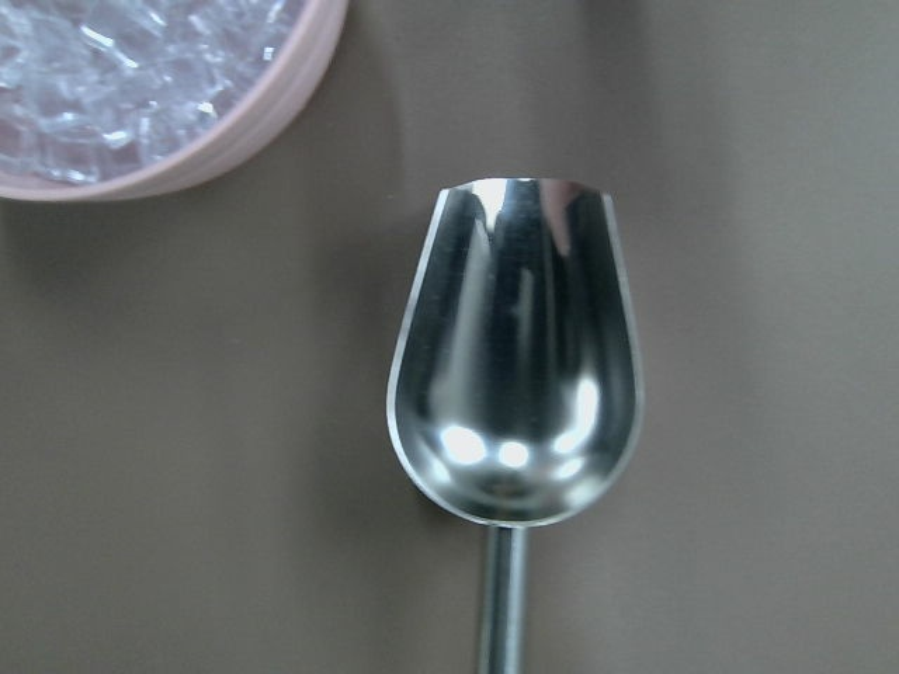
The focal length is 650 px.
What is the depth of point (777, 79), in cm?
27.8
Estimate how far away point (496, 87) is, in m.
0.294
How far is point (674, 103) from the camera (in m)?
0.284
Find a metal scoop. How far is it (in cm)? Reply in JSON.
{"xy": [513, 379], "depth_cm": 25.6}
